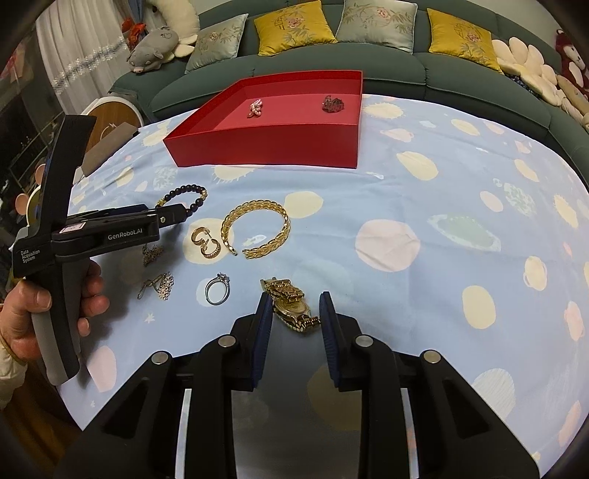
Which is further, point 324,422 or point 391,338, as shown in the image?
point 391,338

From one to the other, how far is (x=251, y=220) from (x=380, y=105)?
11.29 inches

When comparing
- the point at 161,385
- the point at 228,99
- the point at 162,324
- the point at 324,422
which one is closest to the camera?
the point at 161,385

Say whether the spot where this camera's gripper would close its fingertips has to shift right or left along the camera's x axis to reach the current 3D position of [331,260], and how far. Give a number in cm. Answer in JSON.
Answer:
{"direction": "right", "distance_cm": 2.5}

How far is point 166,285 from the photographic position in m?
0.170

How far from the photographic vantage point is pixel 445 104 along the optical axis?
0.624m

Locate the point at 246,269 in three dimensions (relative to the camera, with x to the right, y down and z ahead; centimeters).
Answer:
(-3.6, 2.3, 16.7)

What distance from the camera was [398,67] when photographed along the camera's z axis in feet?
1.982

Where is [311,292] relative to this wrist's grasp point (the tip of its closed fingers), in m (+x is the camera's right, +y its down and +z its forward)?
(0.010, -0.001, 0.018)

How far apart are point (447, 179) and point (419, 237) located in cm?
9.0

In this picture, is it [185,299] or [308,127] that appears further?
[308,127]

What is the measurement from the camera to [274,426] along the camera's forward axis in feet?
0.322

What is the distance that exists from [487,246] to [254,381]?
0.636ft

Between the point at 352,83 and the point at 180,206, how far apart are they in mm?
349

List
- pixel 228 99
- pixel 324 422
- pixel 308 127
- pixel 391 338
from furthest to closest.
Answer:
pixel 228 99
pixel 308 127
pixel 391 338
pixel 324 422

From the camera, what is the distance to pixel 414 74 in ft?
1.958

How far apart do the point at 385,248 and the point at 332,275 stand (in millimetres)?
44

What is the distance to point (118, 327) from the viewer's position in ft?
0.492

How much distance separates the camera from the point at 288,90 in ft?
1.207

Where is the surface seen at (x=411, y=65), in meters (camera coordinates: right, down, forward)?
(0.451, -0.671, 0.592)

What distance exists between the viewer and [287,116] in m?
0.314

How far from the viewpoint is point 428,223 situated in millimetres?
161

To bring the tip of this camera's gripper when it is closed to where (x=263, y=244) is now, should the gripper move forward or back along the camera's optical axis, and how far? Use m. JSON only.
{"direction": "forward", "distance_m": 0.048}

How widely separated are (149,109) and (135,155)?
1040 mm

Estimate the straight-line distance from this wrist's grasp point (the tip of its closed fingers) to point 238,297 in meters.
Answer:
0.049

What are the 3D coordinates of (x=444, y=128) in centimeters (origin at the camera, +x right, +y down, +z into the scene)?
(21.5, -15.9, 24.5)

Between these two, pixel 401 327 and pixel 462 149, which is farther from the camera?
pixel 462 149
